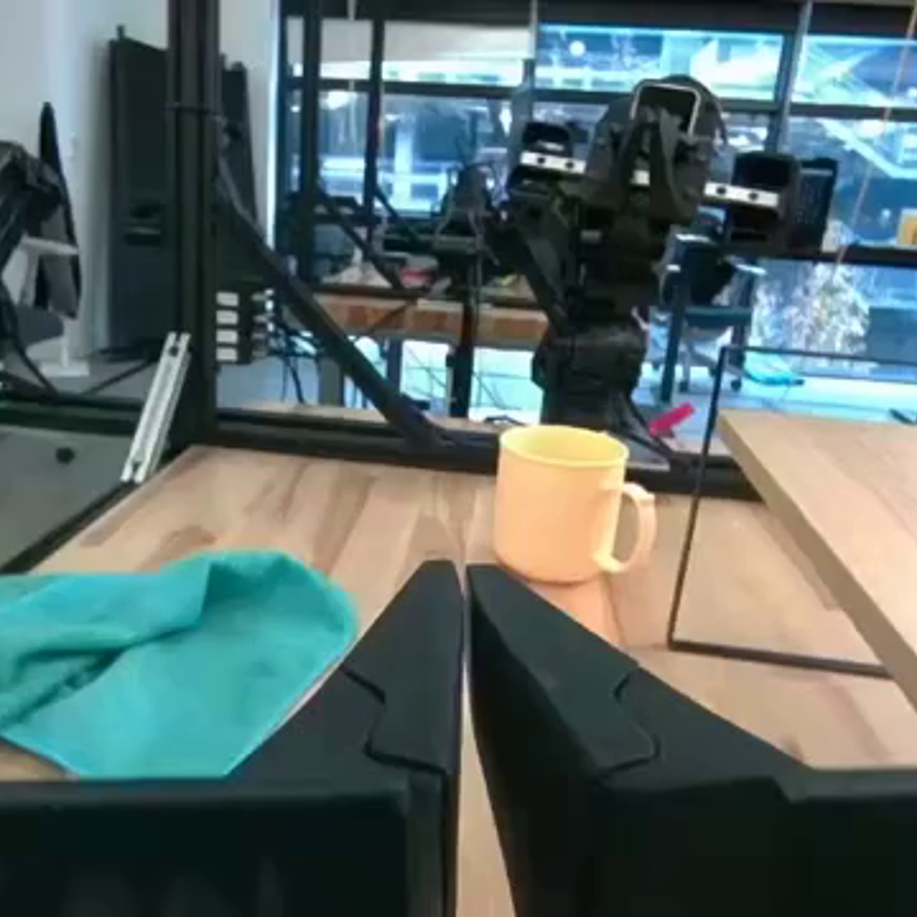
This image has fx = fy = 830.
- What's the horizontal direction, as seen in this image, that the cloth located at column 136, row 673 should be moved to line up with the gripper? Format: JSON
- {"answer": "right"}
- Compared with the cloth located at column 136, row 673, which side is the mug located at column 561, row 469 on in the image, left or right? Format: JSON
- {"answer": "right"}
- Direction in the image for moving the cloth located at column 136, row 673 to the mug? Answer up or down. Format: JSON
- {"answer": "up"}
